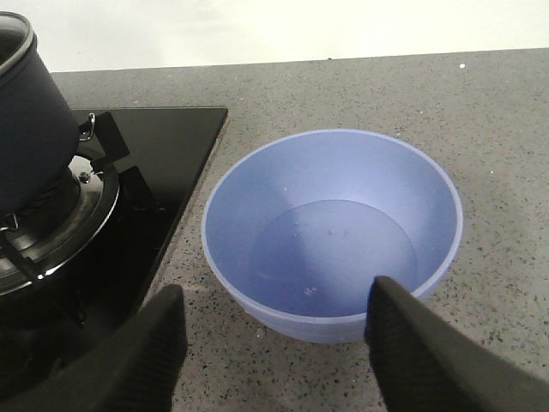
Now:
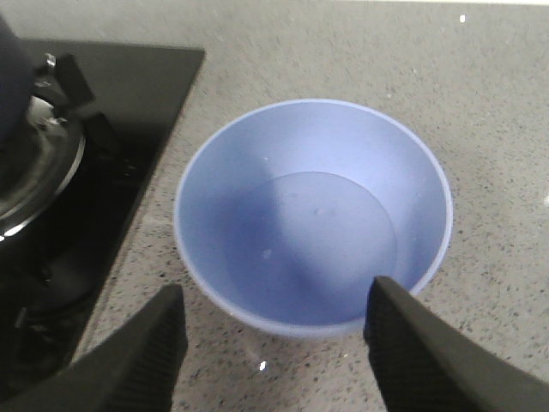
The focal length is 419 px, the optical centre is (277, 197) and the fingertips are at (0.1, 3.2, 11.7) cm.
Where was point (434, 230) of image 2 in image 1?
[448, 238]
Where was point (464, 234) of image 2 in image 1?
[484, 251]
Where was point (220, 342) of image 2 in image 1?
[248, 362]
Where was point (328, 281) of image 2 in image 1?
[350, 298]
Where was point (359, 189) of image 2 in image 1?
[376, 212]
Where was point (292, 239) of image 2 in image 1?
[313, 262]
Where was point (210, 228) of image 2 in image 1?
[235, 253]
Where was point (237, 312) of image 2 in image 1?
[262, 310]
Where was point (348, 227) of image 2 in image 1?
[368, 248]
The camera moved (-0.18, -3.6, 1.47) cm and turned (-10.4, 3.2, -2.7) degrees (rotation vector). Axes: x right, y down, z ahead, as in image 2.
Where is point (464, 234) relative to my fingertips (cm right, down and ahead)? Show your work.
Same point in image 1: (484, 251)
Lens distortion: small
Without the rotation = (484, 251) rotated by (10.4, -3.2, 2.7) degrees = (453, 183)
Shift in y = 183 - 234 = -51 px
Pixels from centre = 183 - 197 = -14 px
Depth = (focal length × move down - pixels from centre × move ahead) / shift = (419 × (-3.6) - (-14) × 1.47) / (-51) = (-1508.4 - (-20.58)) / (-51) = -1487.82 / (-51) = 29.2 cm
Right of the camera = (x - centre x) × depth / focal length = (464 - 277) × 29.2 / 419 = 13.0 cm
Down from the camera = (y - centre y) × depth / focal length = (234 - 197) × 29.2 / 419 = 2.6 cm
From the fingertips = (right, down, depth) - fingertips = (13.0, 2.6, 29.2) - (0.1, 3.2, 11.7) = (12.9, -0.6, 17.5) cm
Is that point where the fingertips would close? no
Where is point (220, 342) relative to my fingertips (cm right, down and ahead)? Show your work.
Same point in image 1: (248, 362)
Lens distortion: small
Without the rotation = (248, 362) rotated by (10.4, -3.2, 2.7) degrees = (221, 278)
Shift in y = 278 - 342 = -64 px
Pixels from centre = 278 - 197 = 81 px
Depth = (focal length × move down - pixels from centre × move ahead) / shift = (419 × (-3.6) - 81 × 1.47) / (-64) = (-1508.4 - 119.07) / (-64) = -1627.47 / (-64) = 25.4 cm
Right of the camera = (x - centre x) × depth / focal length = (220 - 277) × 25.4 / 419 = -3.5 cm
Down from the camera = (y - centre y) × depth / focal length = (342 - 197) × 25.4 / 419 = 8.8 cm
From the fingertips = (right, down, depth) - fingertips = (-3.5, 8.8, 25.4) - (0.1, 3.2, 11.7) = (-3.6, 5.6, 13.7) cm
Is that point where the fingertips would close? no
